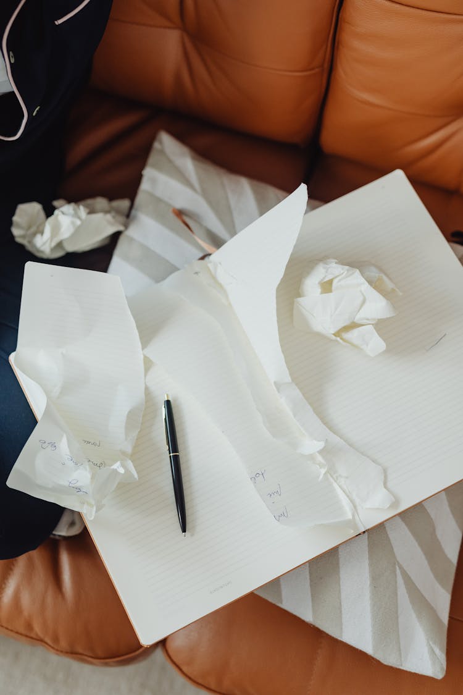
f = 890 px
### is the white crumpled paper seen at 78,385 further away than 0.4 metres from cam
Yes

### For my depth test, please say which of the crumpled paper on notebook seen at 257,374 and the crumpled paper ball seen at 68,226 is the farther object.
The crumpled paper ball

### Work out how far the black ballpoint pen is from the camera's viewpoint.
~0.793 metres

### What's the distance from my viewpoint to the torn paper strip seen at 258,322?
~0.815 metres

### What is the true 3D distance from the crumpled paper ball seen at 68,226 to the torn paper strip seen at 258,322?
~0.290 metres

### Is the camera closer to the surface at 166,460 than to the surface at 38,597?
Yes

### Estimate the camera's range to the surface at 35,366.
~0.811 metres

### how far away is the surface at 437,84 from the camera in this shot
~0.934 metres

